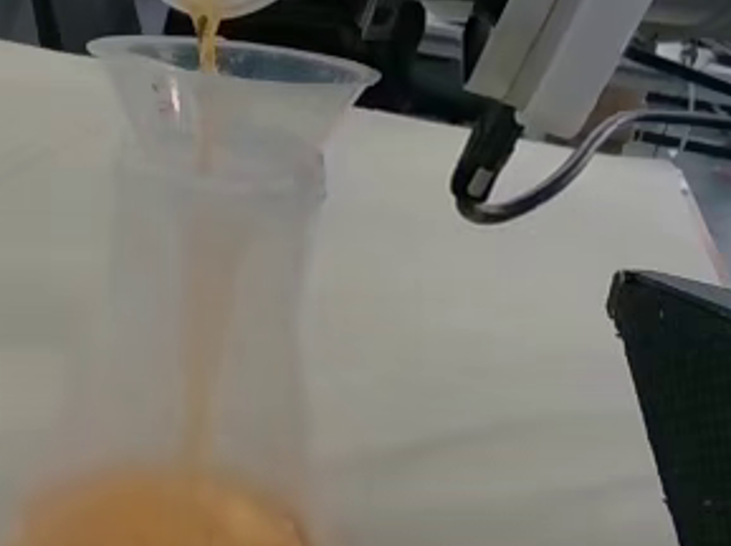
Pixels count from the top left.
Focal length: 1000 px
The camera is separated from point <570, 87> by 22.1 centimetres.
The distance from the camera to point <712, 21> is 30.3 centimetres.
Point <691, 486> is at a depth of 9.2 centimetres.
